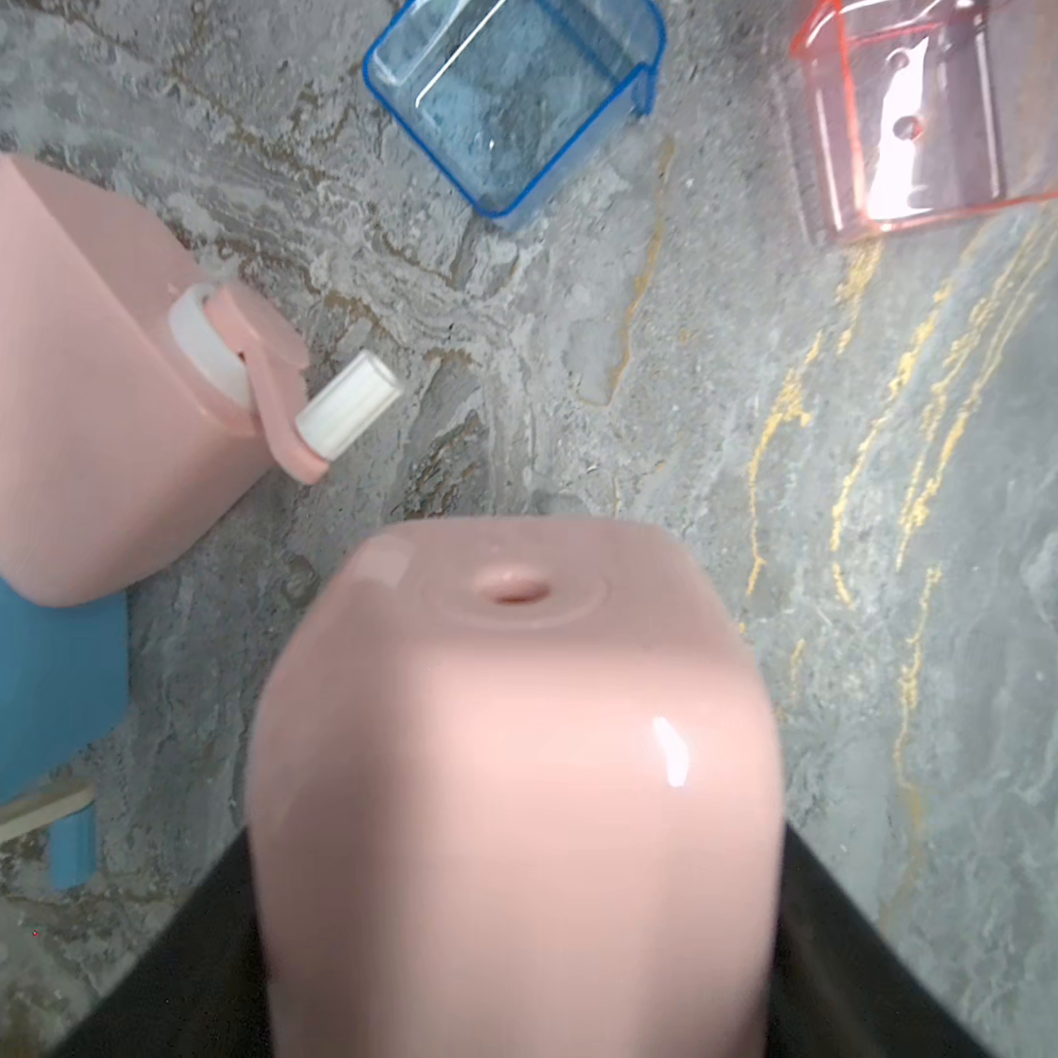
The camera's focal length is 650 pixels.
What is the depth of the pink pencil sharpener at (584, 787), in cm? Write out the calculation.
Physical size: about 5.5 cm
Opposite edges: (245, 787), (782, 787)
Apparent size = 782 - 245 = 537 px
Depth = focal length * physical size / apparent size = 650 * 5.5 / 537 = 6.7 cm
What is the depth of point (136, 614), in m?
0.196
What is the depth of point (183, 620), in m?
0.195
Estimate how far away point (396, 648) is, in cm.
6.6
